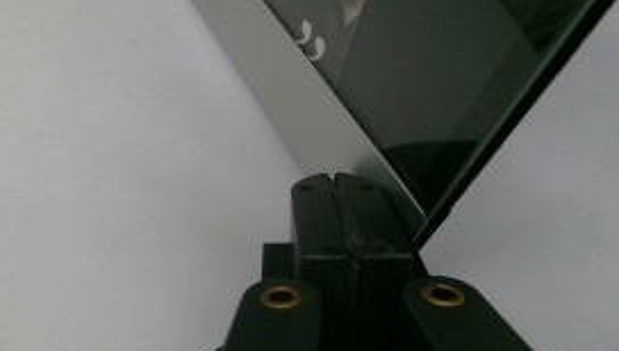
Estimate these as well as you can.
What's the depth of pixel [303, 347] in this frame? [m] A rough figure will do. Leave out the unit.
0.06

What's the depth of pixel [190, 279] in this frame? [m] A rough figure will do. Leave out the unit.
0.11

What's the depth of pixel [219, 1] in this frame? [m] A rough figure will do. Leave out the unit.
0.13

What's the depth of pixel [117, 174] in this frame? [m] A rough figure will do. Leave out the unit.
0.13

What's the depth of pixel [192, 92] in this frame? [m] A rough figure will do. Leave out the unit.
0.14

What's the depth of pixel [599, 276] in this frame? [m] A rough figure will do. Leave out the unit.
0.11

